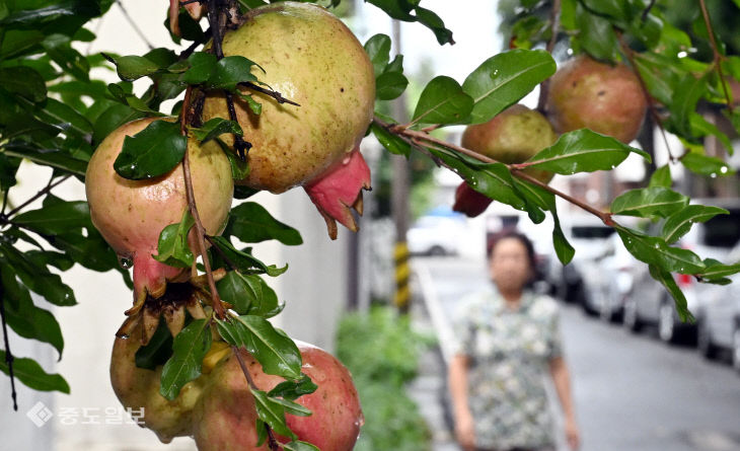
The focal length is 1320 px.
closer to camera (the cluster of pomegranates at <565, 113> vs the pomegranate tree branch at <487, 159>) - The pomegranate tree branch.
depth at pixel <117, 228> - 27 inches.
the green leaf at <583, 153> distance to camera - 31 inches.
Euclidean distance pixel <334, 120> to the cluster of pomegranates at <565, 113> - 10 inches.
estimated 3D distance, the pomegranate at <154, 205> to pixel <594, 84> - 14 inches.
